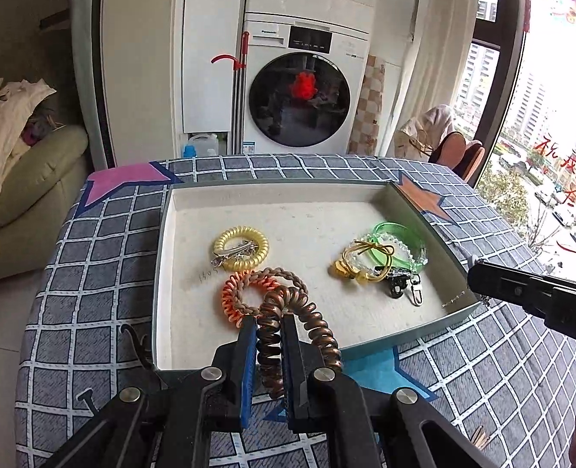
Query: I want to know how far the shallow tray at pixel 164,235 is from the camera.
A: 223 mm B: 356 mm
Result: A: 223 mm
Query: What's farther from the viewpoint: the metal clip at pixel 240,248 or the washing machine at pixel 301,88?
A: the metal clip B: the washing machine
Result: B: the washing machine
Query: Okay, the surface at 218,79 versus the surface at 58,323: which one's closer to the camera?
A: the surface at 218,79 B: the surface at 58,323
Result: B: the surface at 58,323
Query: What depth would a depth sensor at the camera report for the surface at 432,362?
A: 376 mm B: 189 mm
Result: B: 189 mm
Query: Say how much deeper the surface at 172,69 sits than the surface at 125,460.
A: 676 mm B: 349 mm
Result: A: 676 mm
